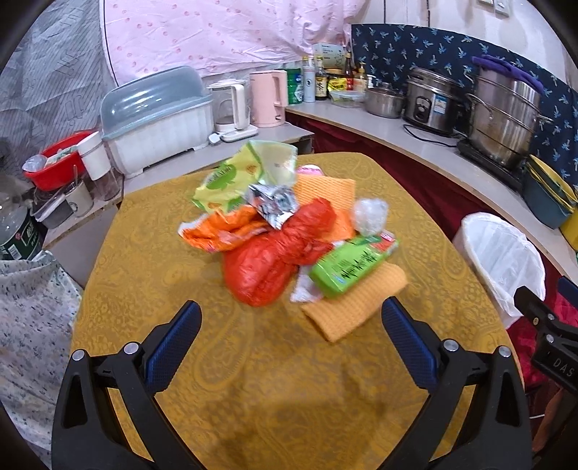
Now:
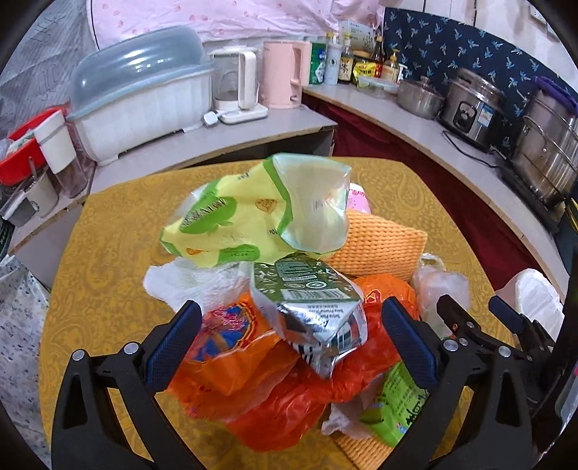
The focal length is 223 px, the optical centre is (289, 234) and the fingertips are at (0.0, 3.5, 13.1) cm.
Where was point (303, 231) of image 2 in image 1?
[269, 180]
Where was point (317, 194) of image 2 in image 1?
[275, 159]
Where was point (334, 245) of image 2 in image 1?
[287, 183]
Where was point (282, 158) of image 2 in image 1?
[253, 143]
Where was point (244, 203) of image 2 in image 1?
[240, 169]
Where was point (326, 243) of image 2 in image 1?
[281, 183]
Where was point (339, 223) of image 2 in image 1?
[290, 174]
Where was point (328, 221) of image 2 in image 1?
[282, 173]
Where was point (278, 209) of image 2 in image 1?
[257, 170]
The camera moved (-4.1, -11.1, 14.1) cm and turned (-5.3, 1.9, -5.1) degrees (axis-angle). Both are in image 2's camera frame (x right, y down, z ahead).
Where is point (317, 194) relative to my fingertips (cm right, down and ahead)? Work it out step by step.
Same point in image 1: (275, 159)
Lens distortion: too large to triangulate
Depth by eye ≈ 15.7 cm
Right of the camera = (x - centre x) · depth / focal length = (317 - 289) · 15.7 / 223 = 2.0 cm
Down from the camera = (y - centre y) · depth / focal length = (194 - 234) · 15.7 / 223 = -2.8 cm
From the fingertips = (right, down, depth) - fingertips = (2.0, -2.8, 15.7) - (0.0, 3.5, 13.1) = (2.0, -6.3, 2.6) cm
Between the fingers? no
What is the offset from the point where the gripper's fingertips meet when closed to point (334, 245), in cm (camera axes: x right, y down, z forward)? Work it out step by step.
Same point in image 1: (287, 183)
Lens distortion: small
Corrected for the turn = (287, 183) rotated by (5.3, -1.9, 5.1) degrees = (285, 160)
Disparity in y = 160 - 245 = -85 px
Pixels from centre = 160 - 234 = -74 px
Depth = (focal length · move down - pixels from centre · move ahead) / disparity = (223 · (-11.1) - (-74) · 14.1) / (-85) = (-2475.3 - (-1043.4)) / (-85) = -1431.9 / (-85) = 16.8 cm
Right of the camera = (x - centre x) · depth / focal length = (334 - 289) · 16.8 / 223 = 3.4 cm
Down from the camera = (y - centre y) · depth / focal length = (245 - 234) · 16.8 / 223 = 0.8 cm
From the fingertips = (right, down, depth) - fingertips = (3.4, 0.8, 16.8) - (0.0, 3.5, 13.1) = (3.4, -2.7, 3.7) cm
Between the fingers? no
